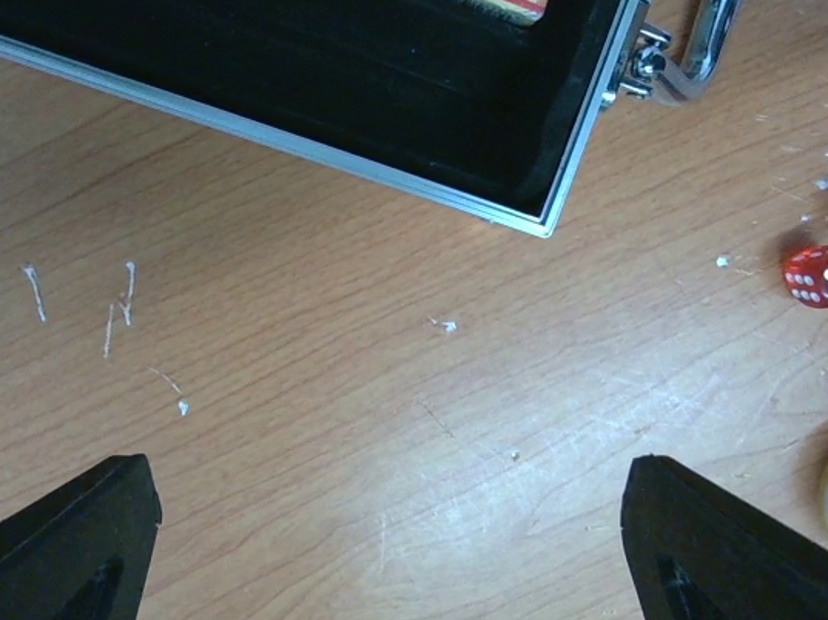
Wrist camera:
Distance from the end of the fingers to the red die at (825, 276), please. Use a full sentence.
The red die at (825, 276) lies roughly 165 mm from the fingertips.
